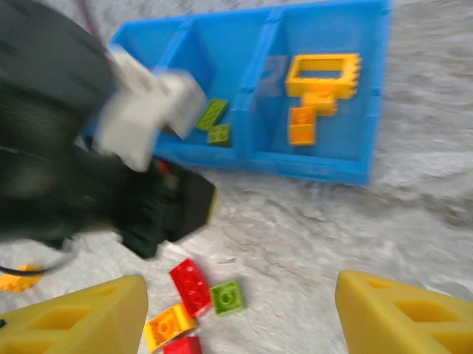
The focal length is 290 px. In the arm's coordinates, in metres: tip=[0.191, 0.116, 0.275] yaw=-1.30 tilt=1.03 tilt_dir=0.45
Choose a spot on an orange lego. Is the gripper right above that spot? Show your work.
Orange lego: pixel (174, 321)
Where the gripper would land: (311, 335)
Error right in the image ≈ -0.152 m
Error up in the image ≈ 0.018 m
Image right, in the arm's axes = (cos(yaw), sin(yaw)) = (cos(-1.30), sin(-1.30)) = (0.267, -0.964)
Image up, in the arm's axes = (-sin(yaw), cos(yaw)) = (0.964, 0.267)
Move = error right * image right + error up * image up = -0.152 * (0.267, -0.964) + 0.018 * (0.964, 0.267) = (-0.023, 0.151) m
Target = tip + move = (0.191, 0.116) + (-0.023, 0.151) = (0.168, 0.267) m
Distance to move = sqrt((-0.023)^2 + 0.151^2) = 0.153 m
Lined up (within 0.02 m)? 0.153 >= 0.02, so no
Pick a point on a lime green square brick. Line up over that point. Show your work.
Lime green square brick: pixel (219, 133)
Where the gripper would land: (311, 335)
Error right in the image ≈ -0.099 m
Error up in the image ≈ 0.281 m
Image right, in the arm's axes = (cos(yaw), sin(yaw)) = (cos(-1.30), sin(-1.30)) = (0.267, -0.964)
Image up, in the arm's axes = (-sin(yaw), cos(yaw)) = (0.964, 0.267)
Move = error right * image right + error up * image up = -0.099 * (0.267, -0.964) + 0.281 * (0.964, 0.267) = (0.244, 0.170) m
Target = tip + move = (0.191, 0.116) + (0.244, 0.170) = (0.435, 0.286) m
Distance to move = sqrt(0.244^2 + 0.170^2) = 0.297 m
Lined up already (within 0.02 m)? 0.297 >= 0.02, so no
